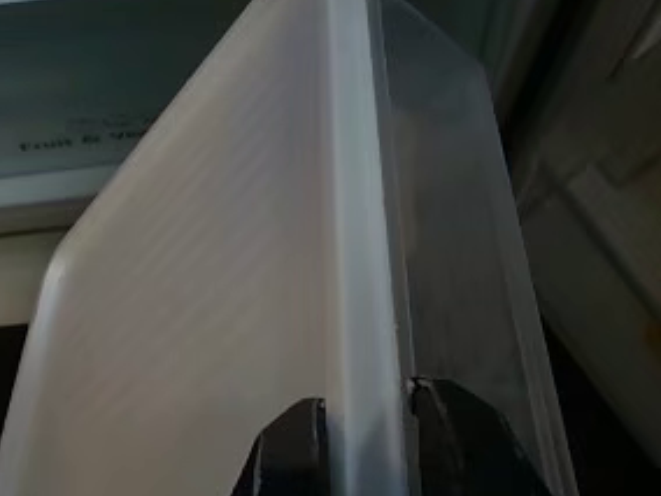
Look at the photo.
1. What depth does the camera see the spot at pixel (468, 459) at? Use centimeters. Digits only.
8.7
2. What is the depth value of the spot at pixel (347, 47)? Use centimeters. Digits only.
14.7
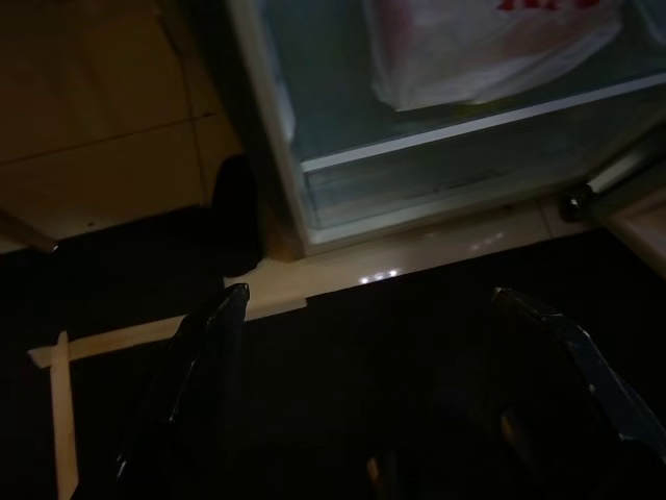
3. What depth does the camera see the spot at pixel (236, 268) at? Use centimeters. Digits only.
68.2
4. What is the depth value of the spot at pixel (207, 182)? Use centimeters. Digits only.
72.7
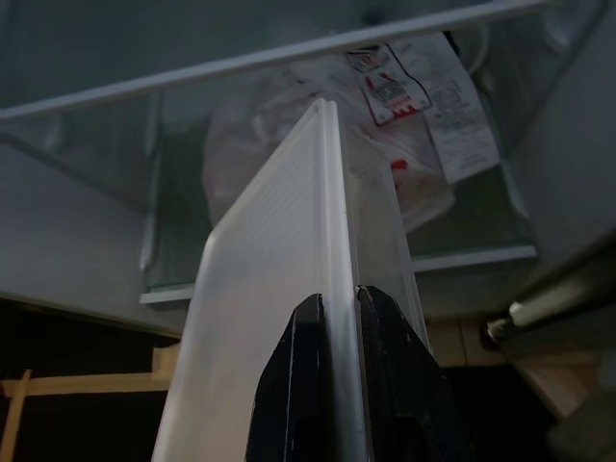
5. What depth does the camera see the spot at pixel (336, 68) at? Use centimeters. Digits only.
36.9
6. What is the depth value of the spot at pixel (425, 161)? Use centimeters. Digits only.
35.3
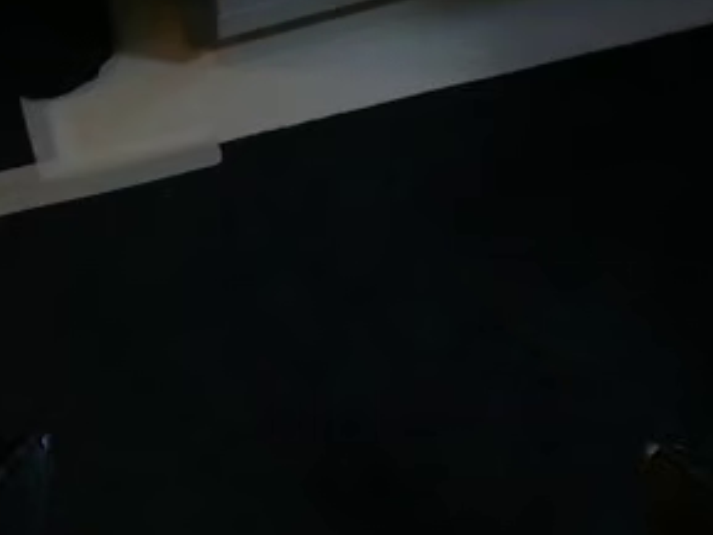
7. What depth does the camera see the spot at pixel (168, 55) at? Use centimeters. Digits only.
67.8
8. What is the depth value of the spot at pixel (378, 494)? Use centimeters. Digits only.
63.3
